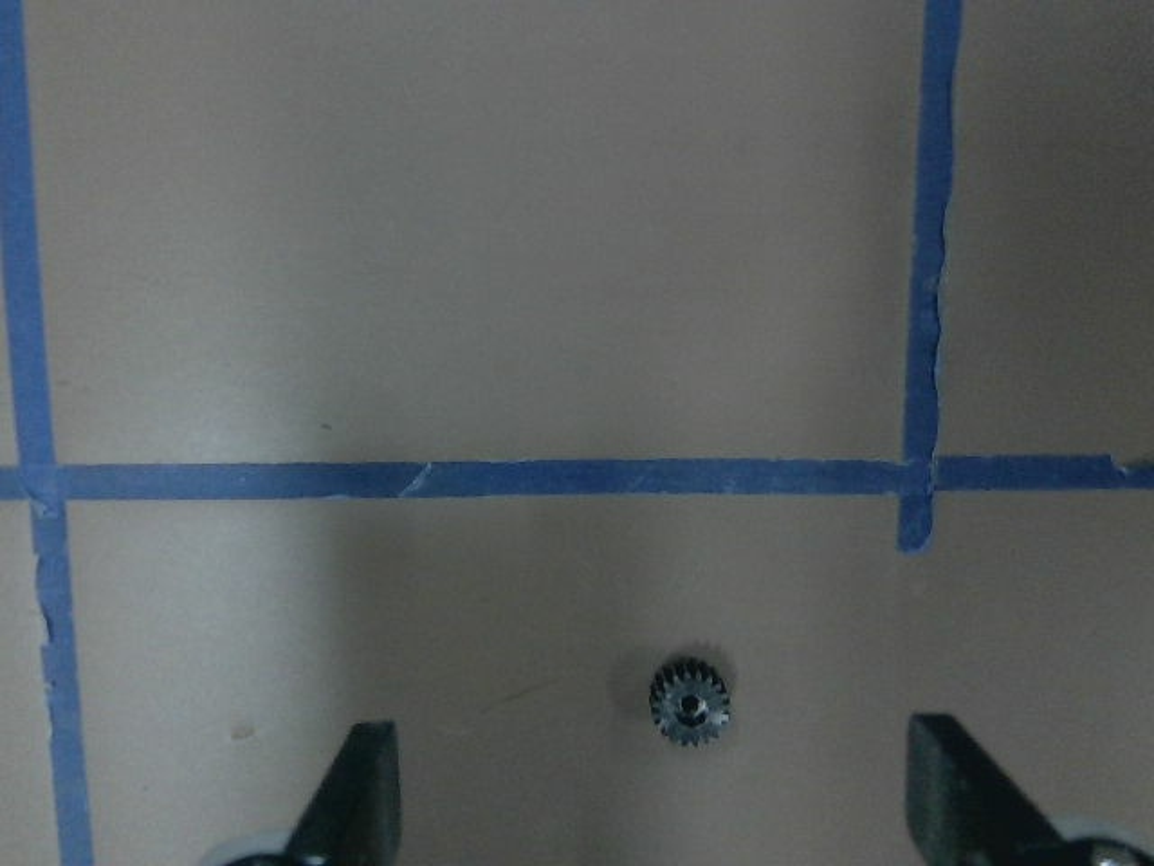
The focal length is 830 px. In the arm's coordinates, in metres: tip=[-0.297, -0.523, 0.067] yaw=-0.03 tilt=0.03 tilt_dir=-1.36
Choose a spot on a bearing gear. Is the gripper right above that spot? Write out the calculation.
Bearing gear: at (687, 693)
Spot straight below the gripper: (623, 602)
Gap right in the image ≈ 0.018 m
Gap up in the image ≈ -0.025 m
Image right, in the arm's axes = (cos(yaw), sin(yaw)) = (cos(-0.03), sin(-0.03)) = (1.000, -0.030)
Image up, in the arm's axes = (-sin(yaw), cos(yaw)) = (0.030, 1.000)
Move = gap right × image right + gap up × image up = 0.018 × (1.000, -0.030) + (-0.025) × (0.030, 1.000) = (0.017, -0.026) m
Target = tip + move = (-0.297, -0.523) + (0.017, -0.026) = (-0.280, -0.549) m
Distance to move = √(0.017² + (-0.026)²) = 0.031 m
Lined up (within 0.02 m)? 0.031 ≥ 0.02, so no
